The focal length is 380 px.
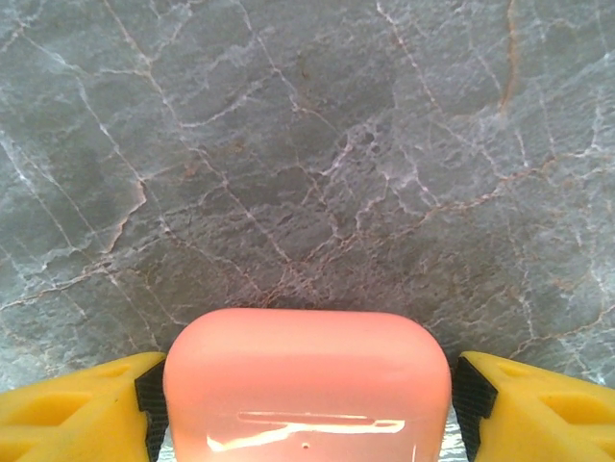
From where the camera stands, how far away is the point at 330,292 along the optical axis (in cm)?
8.7

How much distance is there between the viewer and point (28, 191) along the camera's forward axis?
0.266 ft

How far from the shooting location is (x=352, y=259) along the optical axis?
0.276ft

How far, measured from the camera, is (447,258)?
84 millimetres

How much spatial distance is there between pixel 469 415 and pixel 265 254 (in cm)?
5.8

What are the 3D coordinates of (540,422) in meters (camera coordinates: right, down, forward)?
(0.037, 0.031, 0.060)

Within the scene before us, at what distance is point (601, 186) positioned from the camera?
0.257ft

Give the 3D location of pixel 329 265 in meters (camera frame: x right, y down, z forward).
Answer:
(0.004, 0.008, 0.085)

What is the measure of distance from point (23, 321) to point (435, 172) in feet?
0.34

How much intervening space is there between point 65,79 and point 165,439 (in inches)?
3.57

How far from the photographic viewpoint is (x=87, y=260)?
86 mm

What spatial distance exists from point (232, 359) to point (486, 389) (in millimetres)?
52

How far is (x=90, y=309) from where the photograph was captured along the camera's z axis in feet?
0.29

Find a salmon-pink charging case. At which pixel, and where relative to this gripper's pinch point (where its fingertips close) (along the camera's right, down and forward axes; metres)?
[307, 384], offset (-0.001, -0.006, -0.023)

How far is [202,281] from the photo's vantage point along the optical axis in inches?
3.41
